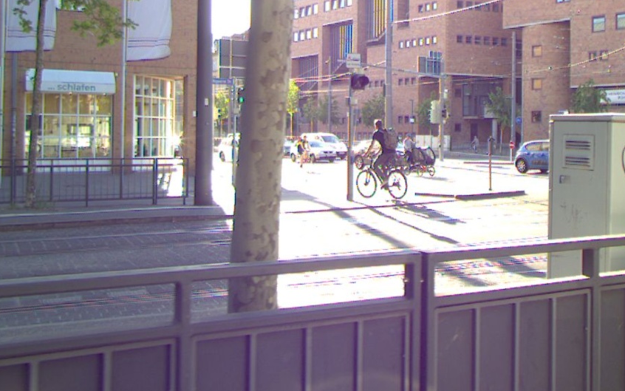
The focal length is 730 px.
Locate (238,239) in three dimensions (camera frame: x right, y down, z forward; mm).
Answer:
(-1029, 586, 10507)

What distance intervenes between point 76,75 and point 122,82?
1775 mm

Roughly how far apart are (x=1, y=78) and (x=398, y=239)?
20.6 metres

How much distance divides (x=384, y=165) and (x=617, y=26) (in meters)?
56.8

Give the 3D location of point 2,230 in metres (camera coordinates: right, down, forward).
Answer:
(-4.64, 0.48, 11.32)

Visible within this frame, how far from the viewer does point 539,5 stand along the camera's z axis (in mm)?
72895

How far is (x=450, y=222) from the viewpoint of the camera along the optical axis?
12433mm

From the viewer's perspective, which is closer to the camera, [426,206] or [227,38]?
[227,38]

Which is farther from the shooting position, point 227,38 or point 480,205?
point 480,205

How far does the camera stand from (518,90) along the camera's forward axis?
228 feet

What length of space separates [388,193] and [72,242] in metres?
8.74

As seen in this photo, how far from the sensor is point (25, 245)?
394 inches

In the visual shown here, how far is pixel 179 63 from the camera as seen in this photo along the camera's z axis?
95.3 ft

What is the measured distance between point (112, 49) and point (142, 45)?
498cm

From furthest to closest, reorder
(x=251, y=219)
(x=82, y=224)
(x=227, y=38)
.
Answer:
(x=251, y=219), (x=82, y=224), (x=227, y=38)

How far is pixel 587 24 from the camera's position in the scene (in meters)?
68.7

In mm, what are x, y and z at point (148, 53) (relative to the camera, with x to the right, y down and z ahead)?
(-5279, -4415, 23450)

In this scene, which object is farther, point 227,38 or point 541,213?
point 541,213

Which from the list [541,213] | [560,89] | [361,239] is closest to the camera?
[541,213]

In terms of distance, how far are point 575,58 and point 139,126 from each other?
53389 mm

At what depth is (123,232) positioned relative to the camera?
1117 cm

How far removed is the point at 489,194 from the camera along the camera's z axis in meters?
17.7

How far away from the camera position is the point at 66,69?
88.7 ft
